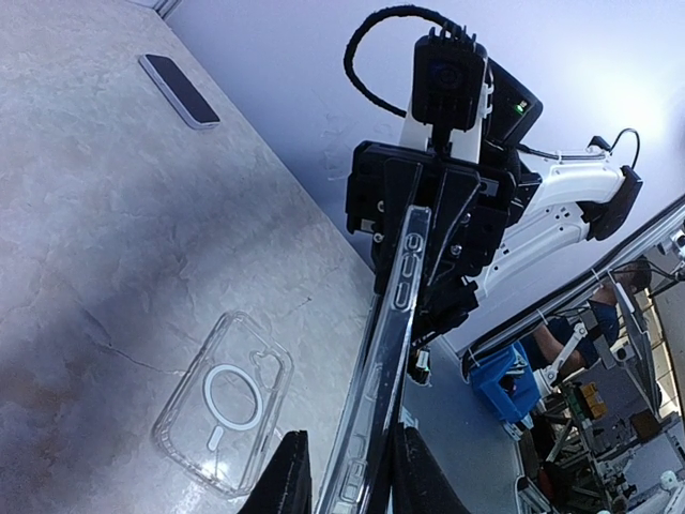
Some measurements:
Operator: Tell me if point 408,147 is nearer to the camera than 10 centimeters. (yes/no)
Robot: No.
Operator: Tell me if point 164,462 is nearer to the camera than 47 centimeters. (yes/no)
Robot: Yes.
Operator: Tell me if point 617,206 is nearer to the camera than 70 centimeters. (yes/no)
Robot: Yes.
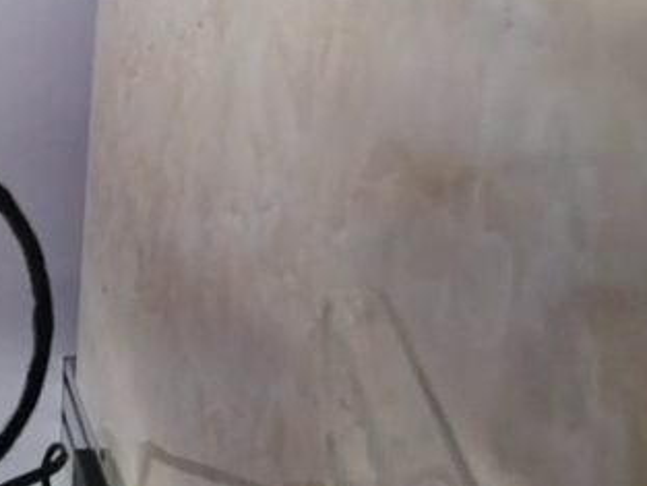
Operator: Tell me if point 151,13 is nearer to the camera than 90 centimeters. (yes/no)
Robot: Yes.
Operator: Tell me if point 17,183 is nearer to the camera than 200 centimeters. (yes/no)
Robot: Yes.
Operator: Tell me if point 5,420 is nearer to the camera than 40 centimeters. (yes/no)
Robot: No.
